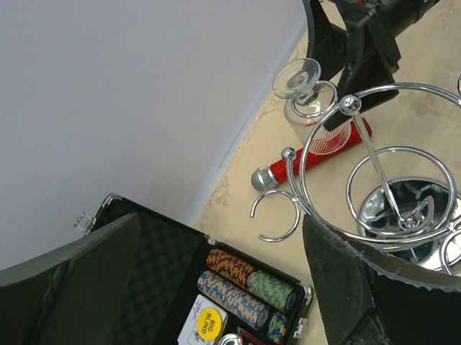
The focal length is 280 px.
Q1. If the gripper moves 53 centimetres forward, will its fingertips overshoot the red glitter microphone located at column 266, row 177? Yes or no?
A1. Yes

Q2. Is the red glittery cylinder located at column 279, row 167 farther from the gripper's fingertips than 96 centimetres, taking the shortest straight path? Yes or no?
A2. No

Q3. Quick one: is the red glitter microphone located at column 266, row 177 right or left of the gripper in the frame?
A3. Right

